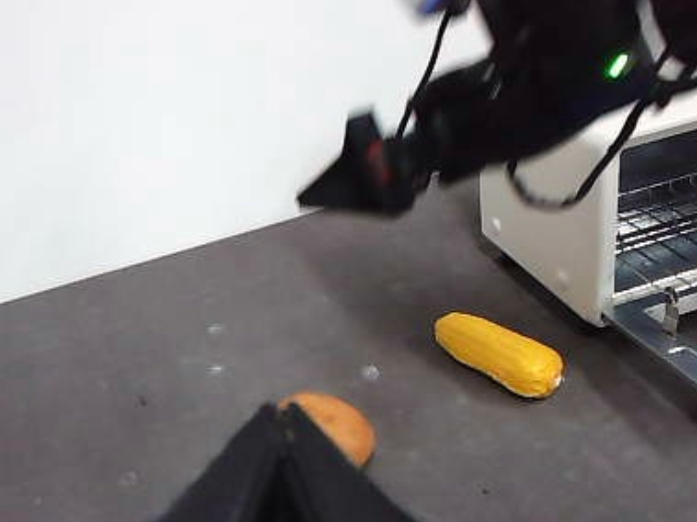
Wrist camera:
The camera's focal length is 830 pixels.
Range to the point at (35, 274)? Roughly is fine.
Approximately 38 inches.

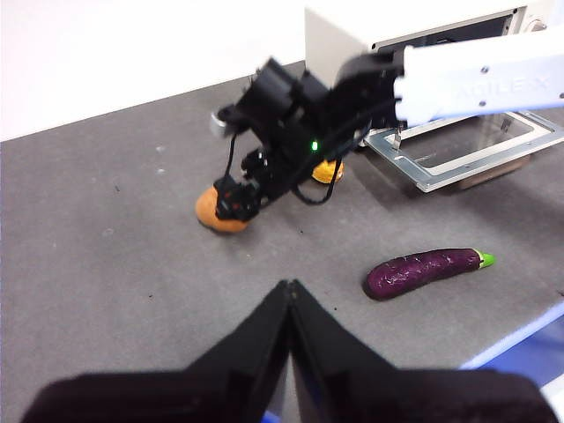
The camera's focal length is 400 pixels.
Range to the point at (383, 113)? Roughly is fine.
Approximately 14 inches.

